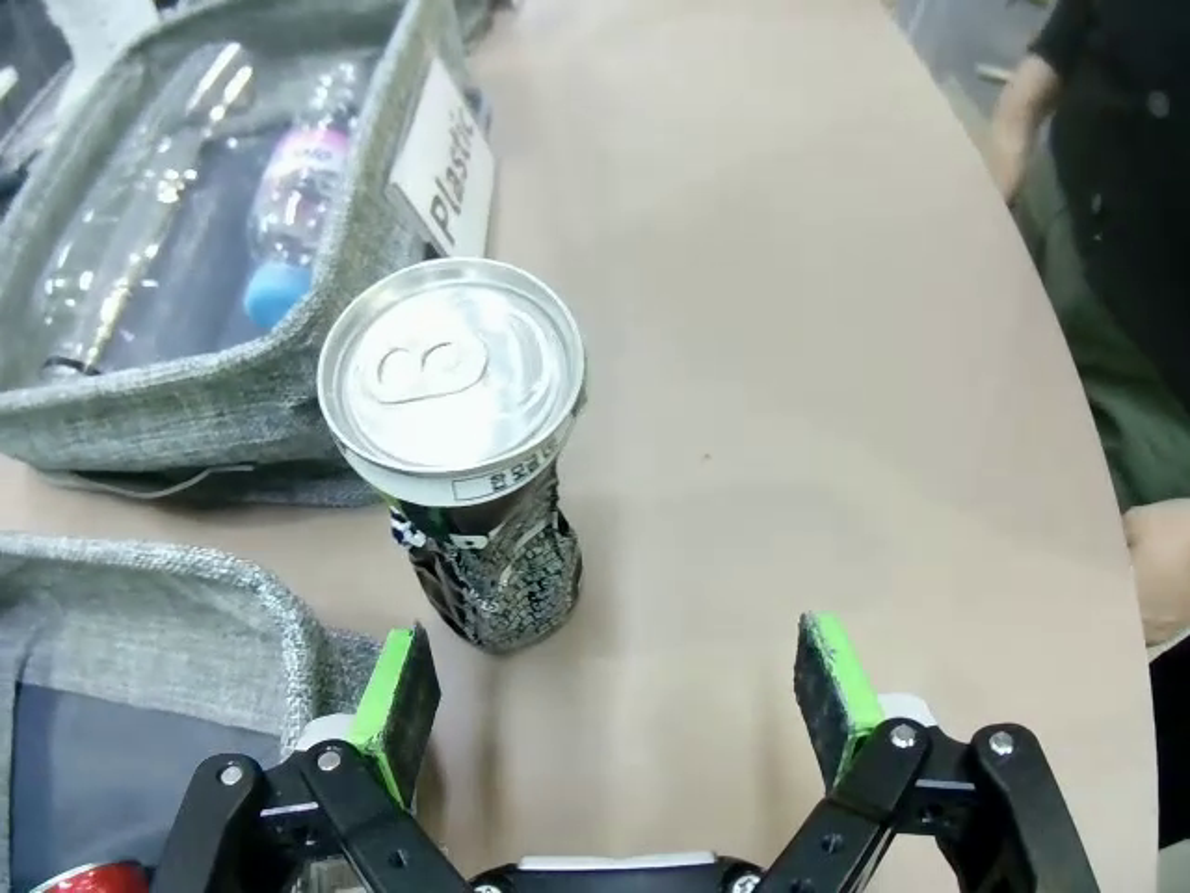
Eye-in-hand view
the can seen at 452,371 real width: 4.3 centimetres
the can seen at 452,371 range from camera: 13.0 centimetres
